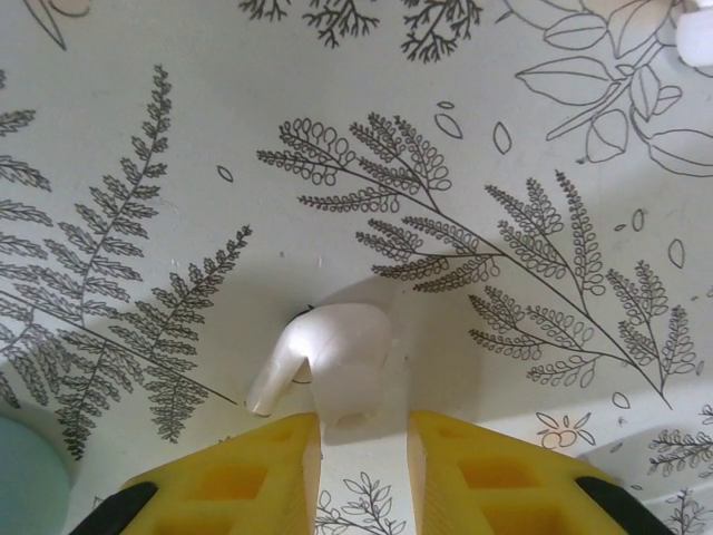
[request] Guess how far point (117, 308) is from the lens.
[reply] 8.0cm
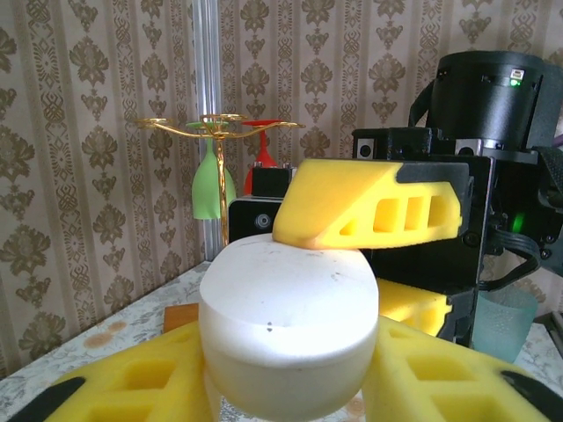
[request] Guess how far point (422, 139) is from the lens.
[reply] 14.6cm
